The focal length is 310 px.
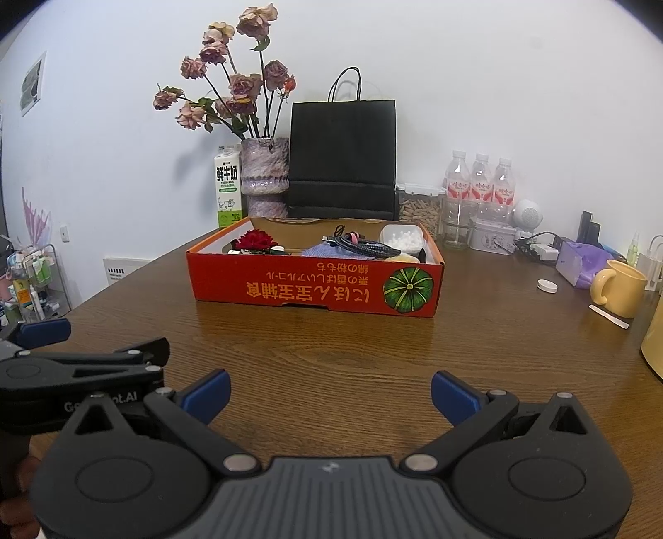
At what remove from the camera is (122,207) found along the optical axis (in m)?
1.001

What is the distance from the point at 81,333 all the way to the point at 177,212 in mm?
744

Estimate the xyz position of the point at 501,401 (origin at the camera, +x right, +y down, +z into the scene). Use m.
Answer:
(0.051, 0.031, 0.079)

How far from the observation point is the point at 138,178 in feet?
3.044

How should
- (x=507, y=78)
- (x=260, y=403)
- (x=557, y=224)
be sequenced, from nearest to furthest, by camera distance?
1. (x=260, y=403)
2. (x=507, y=78)
3. (x=557, y=224)

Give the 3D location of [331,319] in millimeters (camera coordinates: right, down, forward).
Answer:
(-1, 23, 371)

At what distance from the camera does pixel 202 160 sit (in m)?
0.850

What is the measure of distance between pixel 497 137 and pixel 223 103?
2.306 feet

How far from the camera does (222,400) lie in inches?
4.69

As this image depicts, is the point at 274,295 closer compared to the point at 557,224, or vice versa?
the point at 274,295

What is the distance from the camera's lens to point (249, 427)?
21.9 centimetres

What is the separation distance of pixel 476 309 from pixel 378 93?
0.610m

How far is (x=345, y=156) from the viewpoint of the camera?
0.659m

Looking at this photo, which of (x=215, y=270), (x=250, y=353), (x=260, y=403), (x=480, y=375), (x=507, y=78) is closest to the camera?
(x=260, y=403)

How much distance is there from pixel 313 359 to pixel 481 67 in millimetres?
811

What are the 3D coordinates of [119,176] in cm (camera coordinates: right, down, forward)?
(-85.1, -49.2, 94.0)

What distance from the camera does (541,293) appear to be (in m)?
0.444

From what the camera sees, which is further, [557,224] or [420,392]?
[557,224]

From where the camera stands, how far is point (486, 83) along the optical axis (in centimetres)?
57.5

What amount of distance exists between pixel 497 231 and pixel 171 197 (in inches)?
39.82

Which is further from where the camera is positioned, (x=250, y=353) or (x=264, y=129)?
(x=264, y=129)

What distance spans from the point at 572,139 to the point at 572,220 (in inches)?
9.29

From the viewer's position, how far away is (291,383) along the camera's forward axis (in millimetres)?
268
